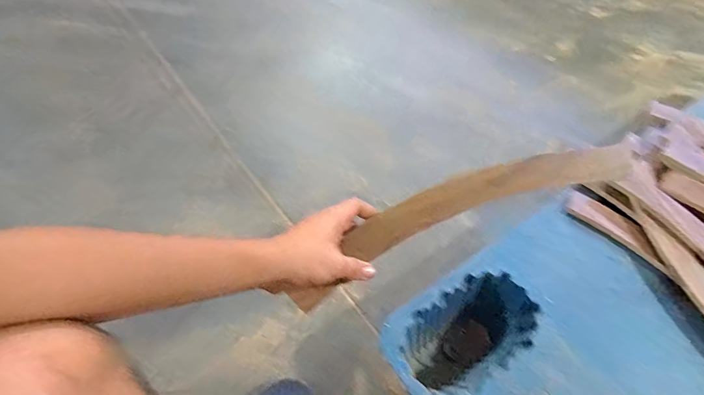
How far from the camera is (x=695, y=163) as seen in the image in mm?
749

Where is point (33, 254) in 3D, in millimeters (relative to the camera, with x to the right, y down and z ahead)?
(-230, 42, 302)

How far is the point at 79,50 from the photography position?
1240 mm

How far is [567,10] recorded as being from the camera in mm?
1310

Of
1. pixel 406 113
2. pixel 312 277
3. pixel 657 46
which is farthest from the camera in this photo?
pixel 657 46

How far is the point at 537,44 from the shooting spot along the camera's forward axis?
48.80 inches

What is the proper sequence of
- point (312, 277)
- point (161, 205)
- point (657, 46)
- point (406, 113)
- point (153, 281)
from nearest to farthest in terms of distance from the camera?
1. point (153, 281)
2. point (312, 277)
3. point (161, 205)
4. point (406, 113)
5. point (657, 46)

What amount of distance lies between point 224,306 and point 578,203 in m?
0.663

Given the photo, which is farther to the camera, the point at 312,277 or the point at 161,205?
the point at 161,205

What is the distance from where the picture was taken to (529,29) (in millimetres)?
1274

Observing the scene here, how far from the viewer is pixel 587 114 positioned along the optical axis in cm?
107.2

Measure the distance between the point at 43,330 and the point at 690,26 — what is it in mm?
1686

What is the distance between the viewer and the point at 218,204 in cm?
89.9

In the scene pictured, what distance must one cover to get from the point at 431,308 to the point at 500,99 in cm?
67.9

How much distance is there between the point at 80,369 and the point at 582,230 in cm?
74.7

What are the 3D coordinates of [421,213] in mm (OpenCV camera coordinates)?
(83, 19, 500)

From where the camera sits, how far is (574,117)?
41.83 inches

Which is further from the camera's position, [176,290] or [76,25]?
[76,25]

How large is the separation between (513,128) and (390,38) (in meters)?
0.463

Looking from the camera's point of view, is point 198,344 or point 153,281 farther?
point 198,344

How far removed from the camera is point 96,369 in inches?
11.62

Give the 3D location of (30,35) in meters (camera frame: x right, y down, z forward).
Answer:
(-0.885, -0.447, 1.151)

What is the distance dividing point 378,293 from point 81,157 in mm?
700
